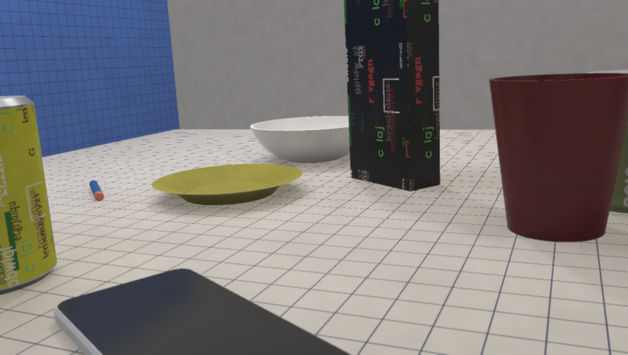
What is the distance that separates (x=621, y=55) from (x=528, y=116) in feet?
9.625

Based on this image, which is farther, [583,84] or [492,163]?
[492,163]

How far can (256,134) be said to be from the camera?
27.54 inches

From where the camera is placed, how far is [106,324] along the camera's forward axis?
0.268 metres

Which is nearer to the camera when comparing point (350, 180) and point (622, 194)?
point (622, 194)

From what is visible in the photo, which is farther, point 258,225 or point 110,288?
point 258,225

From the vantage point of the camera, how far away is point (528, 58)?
3.118 metres

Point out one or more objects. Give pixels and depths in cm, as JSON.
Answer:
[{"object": "pen", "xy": [96, 190], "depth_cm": 56.8}, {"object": "cup", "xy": [559, 151], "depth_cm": 35.5}]

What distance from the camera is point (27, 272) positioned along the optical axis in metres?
0.339

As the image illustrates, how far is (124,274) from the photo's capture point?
1.171 ft

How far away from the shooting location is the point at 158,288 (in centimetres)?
30.8

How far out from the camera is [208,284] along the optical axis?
31.1cm

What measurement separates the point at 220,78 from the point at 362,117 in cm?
386.3

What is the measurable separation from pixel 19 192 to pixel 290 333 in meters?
0.187

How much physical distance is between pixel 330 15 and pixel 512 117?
3.485 meters

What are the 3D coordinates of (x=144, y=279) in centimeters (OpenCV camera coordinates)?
(-9.4, 5.6, 32.3)

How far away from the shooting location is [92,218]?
49.4cm

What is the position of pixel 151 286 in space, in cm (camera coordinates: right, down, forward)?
(-8.7, 5.8, 31.2)
